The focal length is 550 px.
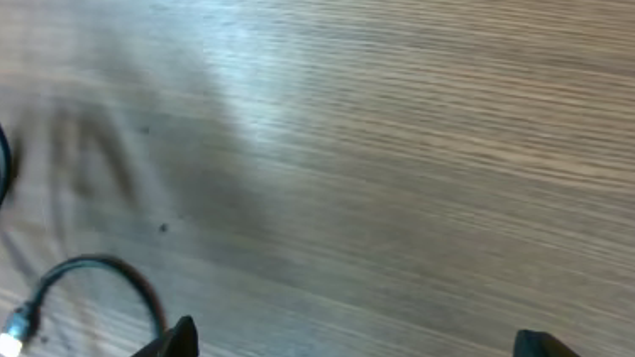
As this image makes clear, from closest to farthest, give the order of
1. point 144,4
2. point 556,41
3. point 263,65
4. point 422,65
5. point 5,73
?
point 556,41
point 422,65
point 263,65
point 144,4
point 5,73

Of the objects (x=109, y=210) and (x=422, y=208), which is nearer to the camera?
(x=422, y=208)

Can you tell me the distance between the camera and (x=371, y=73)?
26.8 centimetres

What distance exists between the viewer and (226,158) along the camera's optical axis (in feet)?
1.004

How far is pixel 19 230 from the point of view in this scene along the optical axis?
0.373 meters

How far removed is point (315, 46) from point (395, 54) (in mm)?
42

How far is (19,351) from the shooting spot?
38.1 centimetres

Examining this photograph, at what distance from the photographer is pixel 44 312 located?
371mm

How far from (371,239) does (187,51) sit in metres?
0.146

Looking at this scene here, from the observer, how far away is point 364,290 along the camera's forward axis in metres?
0.280

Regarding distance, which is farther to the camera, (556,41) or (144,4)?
(144,4)

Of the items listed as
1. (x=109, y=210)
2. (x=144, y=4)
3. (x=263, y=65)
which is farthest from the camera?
(x=109, y=210)

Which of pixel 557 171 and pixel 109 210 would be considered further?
pixel 109 210

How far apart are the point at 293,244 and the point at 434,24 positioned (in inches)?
5.24

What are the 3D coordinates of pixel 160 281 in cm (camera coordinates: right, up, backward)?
(-9.1, -6.0, -33.1)

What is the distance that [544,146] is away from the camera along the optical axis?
0.239 meters

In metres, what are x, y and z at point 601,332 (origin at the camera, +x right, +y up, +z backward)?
(0.127, -0.069, -0.236)

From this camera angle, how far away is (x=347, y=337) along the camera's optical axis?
0.939ft

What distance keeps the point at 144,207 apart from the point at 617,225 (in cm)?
25.2

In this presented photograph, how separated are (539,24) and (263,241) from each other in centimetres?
17.6

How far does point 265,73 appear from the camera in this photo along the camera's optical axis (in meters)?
0.292

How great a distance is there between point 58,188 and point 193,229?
0.336 ft

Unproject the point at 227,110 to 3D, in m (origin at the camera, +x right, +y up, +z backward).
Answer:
(-0.048, 0.037, -0.303)
